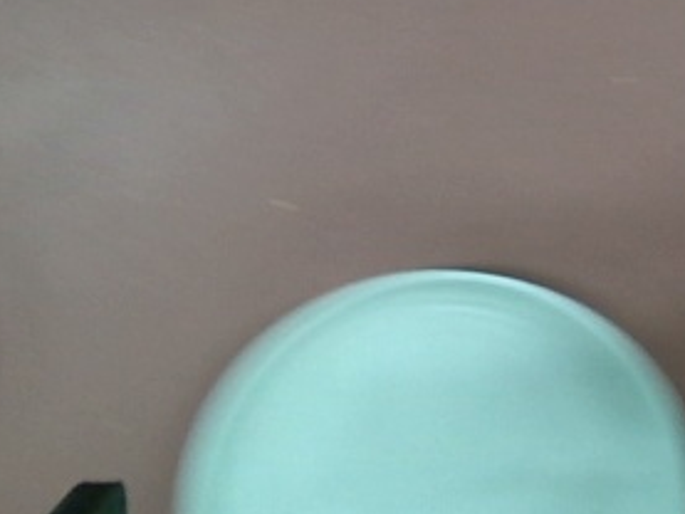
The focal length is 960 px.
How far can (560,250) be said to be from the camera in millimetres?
389

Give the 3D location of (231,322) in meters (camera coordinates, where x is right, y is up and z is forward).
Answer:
(-0.044, -0.026, 0.404)

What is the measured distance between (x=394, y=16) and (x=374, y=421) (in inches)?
6.48

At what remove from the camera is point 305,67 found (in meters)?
0.390

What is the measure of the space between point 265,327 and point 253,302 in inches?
0.44

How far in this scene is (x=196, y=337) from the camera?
1.332 feet

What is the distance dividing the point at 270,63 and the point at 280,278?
0.287ft

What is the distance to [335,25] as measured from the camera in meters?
0.387

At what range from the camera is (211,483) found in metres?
0.390

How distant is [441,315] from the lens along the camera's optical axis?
0.383 meters

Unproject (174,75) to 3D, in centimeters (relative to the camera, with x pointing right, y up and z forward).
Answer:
(-6.7, 7.4, 39.5)

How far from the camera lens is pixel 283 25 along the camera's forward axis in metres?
0.389

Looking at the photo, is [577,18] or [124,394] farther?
[124,394]

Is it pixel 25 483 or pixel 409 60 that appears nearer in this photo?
pixel 409 60

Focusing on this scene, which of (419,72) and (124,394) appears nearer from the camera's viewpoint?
(419,72)

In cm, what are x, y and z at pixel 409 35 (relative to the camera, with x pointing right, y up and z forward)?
(2.7, 9.0, 38.4)

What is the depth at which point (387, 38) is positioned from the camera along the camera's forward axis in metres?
0.385

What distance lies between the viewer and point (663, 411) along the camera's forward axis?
37.4 cm

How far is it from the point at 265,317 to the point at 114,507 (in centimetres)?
24.7

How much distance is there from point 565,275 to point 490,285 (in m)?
0.041

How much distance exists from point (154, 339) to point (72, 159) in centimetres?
8.0
